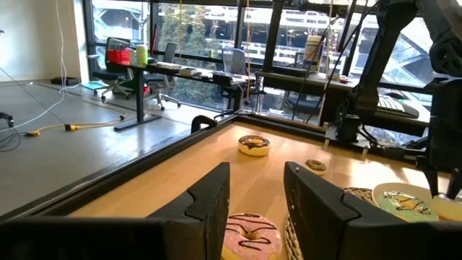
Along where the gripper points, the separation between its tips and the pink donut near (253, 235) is 13.6cm.
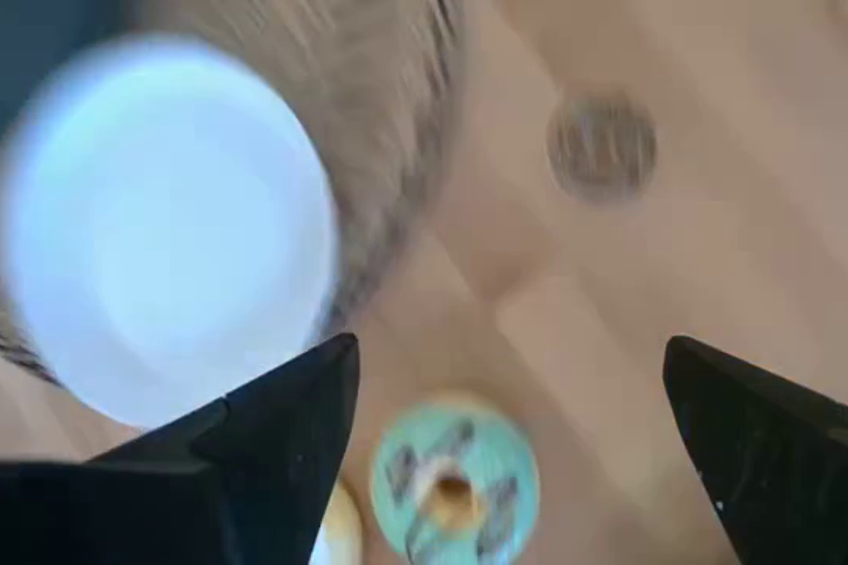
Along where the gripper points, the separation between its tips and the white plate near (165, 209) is 17.6cm.
